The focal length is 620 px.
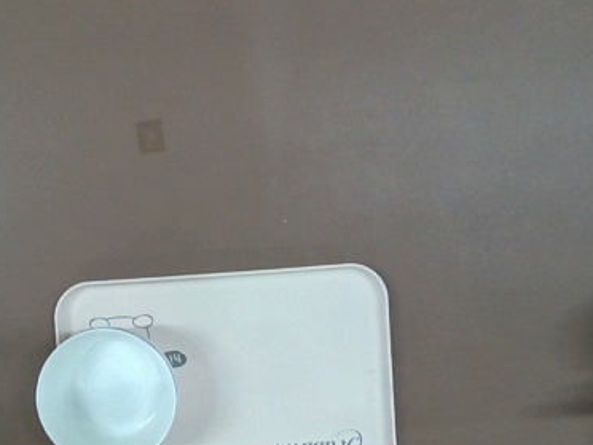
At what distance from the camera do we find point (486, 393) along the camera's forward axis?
0.59 metres

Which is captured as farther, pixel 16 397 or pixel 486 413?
pixel 486 413

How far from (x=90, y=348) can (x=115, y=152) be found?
18.0 centimetres

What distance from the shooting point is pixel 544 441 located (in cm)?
59.3

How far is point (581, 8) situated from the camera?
1.961 feet

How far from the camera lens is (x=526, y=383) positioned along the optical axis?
59.2 centimetres

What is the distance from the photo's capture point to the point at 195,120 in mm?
566

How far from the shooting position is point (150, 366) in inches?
21.07

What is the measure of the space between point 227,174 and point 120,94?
12.2 centimetres

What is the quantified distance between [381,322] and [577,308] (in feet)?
0.60

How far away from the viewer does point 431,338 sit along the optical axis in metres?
0.58

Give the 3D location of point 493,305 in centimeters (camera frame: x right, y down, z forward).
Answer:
(18.0, 7.7, 59.0)

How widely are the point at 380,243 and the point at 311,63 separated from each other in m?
0.18

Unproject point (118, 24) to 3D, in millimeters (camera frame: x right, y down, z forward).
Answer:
(-163, -181, 560)

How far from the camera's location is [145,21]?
562 millimetres

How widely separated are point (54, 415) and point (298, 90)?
361mm

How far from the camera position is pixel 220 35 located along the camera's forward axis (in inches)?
22.37

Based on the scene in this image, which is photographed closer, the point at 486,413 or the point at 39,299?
the point at 39,299

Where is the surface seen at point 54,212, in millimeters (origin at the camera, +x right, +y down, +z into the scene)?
(-224, -9, 554)

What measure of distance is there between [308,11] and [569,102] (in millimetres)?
252
